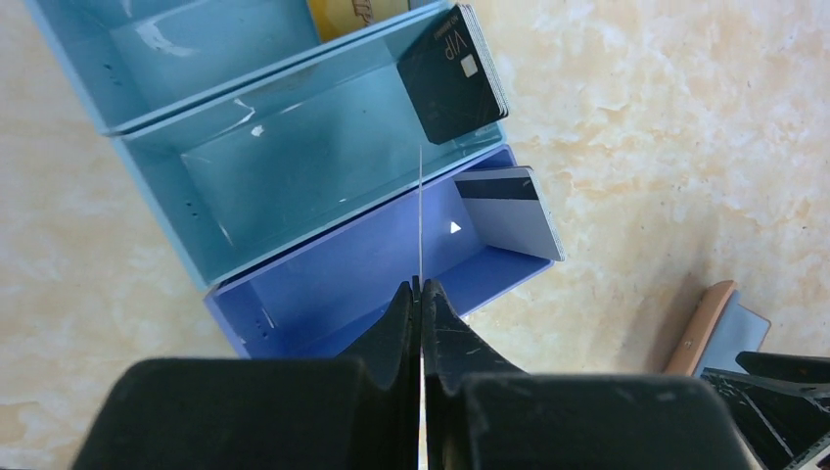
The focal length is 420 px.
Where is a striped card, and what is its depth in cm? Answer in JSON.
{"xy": [514, 220], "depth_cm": 24.4}
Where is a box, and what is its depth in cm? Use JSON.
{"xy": [294, 186], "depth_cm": 26.4}
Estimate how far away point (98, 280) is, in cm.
24.7
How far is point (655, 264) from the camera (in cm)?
34.3
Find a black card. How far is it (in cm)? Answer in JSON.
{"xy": [452, 76], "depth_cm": 22.1}
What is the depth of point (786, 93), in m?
0.355
